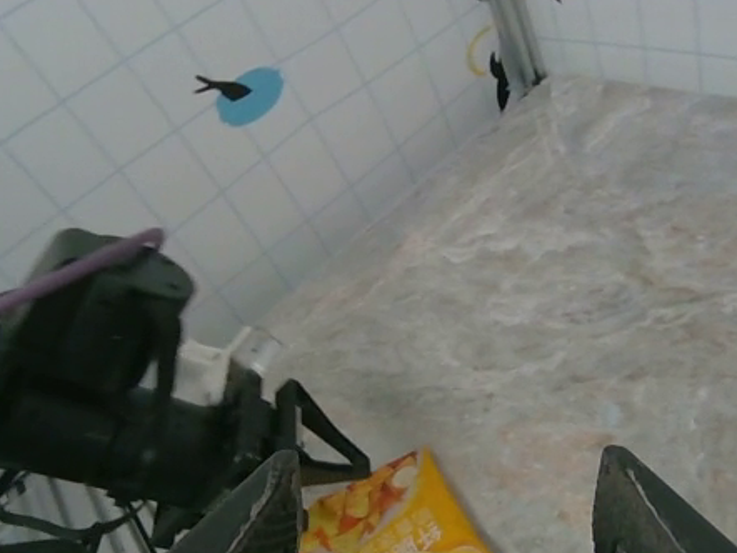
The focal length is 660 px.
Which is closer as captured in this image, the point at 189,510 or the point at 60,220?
the point at 189,510

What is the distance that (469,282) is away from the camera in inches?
25.40

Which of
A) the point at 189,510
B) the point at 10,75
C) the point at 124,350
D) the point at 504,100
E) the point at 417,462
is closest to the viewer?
the point at 124,350

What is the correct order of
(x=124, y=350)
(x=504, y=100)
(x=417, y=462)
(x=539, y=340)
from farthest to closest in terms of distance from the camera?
(x=504, y=100) > (x=539, y=340) > (x=417, y=462) > (x=124, y=350)

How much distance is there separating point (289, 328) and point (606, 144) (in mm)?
407

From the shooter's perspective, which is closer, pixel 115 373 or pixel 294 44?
pixel 115 373

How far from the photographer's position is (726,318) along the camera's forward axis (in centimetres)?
48.4

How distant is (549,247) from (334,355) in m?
0.237

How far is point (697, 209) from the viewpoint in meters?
0.577

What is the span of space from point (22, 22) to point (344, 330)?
40.2 centimetres

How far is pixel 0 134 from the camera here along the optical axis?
60.8 centimetres

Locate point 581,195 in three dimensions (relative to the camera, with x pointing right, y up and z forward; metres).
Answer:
(0.223, 0.085, 0.663)

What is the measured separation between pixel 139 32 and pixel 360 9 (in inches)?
10.07

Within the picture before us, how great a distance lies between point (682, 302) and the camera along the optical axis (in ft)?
1.682

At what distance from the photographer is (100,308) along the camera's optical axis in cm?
31.8

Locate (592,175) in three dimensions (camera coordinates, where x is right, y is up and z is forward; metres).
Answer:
(0.242, 0.109, 0.680)

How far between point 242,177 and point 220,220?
55 millimetres

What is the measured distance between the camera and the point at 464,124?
0.908 metres

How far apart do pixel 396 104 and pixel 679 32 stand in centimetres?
35.0

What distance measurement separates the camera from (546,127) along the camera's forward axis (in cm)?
78.3

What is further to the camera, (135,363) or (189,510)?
(189,510)

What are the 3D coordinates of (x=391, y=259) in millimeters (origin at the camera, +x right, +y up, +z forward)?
(26, 20, 729)

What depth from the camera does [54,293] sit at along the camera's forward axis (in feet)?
1.015
